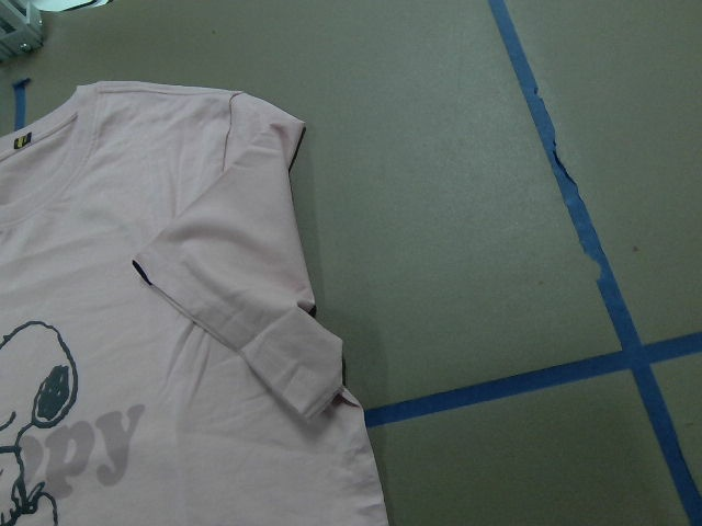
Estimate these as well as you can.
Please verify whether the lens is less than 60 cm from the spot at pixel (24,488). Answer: yes
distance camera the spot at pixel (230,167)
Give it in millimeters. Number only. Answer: 364
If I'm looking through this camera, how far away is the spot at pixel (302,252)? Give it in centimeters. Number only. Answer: 33.5
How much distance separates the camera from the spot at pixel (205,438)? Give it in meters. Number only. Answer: 0.310
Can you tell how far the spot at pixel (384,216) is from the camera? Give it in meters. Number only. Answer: 0.331
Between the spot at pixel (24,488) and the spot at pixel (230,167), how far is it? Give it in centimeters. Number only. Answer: 25.0
